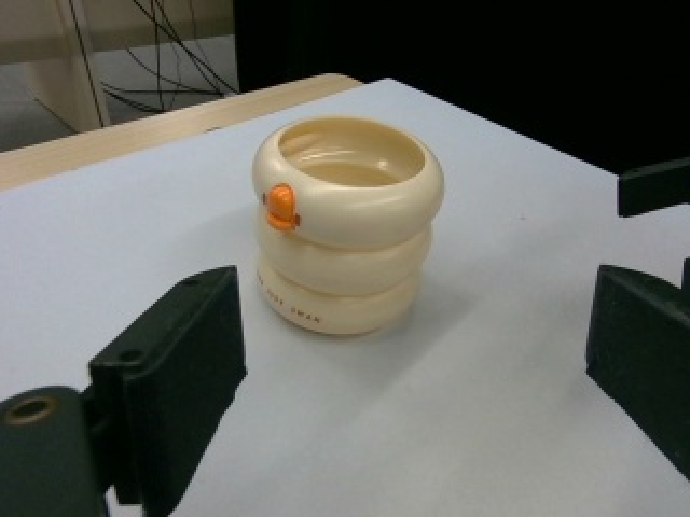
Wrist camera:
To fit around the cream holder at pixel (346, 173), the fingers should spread 9.1 cm.
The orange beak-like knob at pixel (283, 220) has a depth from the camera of 22.1 cm.
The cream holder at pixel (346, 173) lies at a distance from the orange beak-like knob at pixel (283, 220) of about 7.7 cm.
